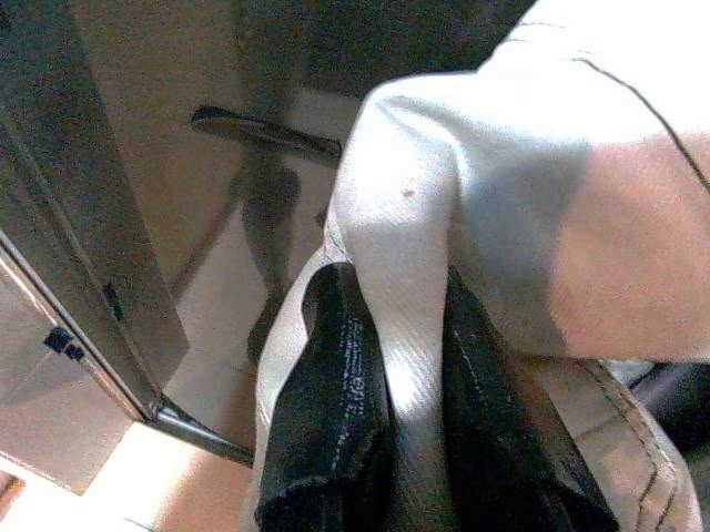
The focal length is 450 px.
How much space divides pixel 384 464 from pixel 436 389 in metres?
0.01

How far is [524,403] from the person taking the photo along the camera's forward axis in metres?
0.06

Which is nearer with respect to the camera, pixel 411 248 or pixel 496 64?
pixel 411 248

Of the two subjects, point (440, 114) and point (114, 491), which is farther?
point (114, 491)

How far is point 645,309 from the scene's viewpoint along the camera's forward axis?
9.1 cm

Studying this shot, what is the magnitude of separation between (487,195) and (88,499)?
0.89 meters

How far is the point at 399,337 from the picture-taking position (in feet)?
0.21

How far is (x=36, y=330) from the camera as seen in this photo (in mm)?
499

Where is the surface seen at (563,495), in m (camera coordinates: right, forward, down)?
(0.025, 0.054, 0.029)

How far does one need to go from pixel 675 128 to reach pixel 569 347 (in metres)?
0.05

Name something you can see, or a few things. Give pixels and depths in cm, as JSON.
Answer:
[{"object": "white garment", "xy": [533, 212], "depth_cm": 8.6}]

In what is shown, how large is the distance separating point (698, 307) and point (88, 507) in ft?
2.95

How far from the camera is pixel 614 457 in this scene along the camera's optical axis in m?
0.09

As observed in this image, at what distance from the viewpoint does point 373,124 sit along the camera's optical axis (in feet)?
0.27

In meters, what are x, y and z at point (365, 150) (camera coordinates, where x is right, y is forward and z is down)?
(0.002, 0.079, -0.019)

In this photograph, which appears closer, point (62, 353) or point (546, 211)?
point (546, 211)

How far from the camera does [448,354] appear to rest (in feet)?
0.21

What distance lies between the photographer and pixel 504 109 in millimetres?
82
